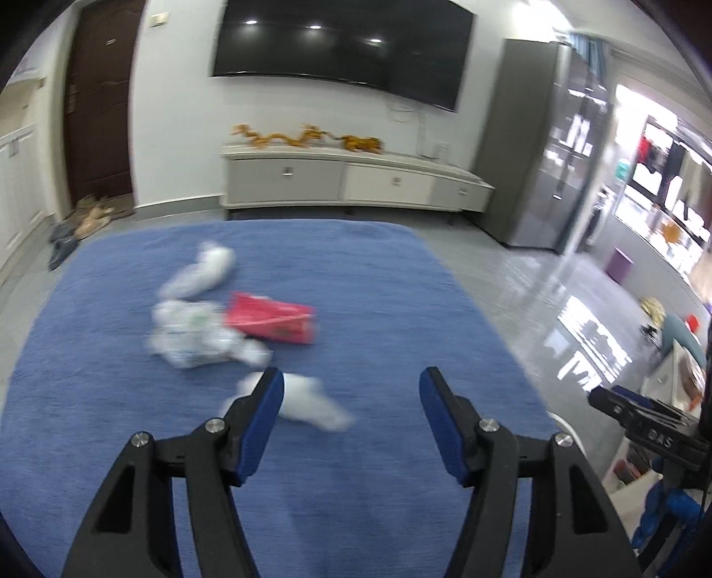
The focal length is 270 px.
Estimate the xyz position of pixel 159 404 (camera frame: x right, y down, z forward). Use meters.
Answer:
(-0.151, 0.083, 0.164)

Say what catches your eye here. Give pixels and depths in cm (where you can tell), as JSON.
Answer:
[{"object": "low white cabinet", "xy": [347, 182], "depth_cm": 138.7}, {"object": "wall TV", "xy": [342, 45]}, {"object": "red packet", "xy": [271, 320], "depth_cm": 21.3}, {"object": "white paper wad", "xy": [208, 271], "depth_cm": 25.5}, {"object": "white tissue", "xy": [311, 400], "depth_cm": 17.7}, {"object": "crumpled clear wrapper", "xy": [192, 334]}]

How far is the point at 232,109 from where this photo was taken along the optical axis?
1.090 m

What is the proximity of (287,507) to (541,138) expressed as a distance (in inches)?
82.70

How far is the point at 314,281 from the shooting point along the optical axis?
12.14 inches

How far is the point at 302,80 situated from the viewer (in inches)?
43.89

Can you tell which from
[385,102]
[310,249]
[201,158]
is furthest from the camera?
[385,102]

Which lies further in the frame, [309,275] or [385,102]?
[385,102]

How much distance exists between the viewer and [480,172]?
182.6 cm

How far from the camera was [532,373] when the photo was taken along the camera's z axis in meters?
0.879

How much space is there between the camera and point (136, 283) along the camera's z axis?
0.827 feet

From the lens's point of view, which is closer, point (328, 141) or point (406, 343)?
point (406, 343)

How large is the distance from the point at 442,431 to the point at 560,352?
1349 mm

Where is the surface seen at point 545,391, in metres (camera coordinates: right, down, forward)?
(0.746, 0.353, 0.814)

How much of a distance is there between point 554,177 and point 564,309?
982 mm

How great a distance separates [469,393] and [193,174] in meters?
1.647

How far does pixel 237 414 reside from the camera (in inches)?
3.05

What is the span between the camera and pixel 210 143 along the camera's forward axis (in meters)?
1.171
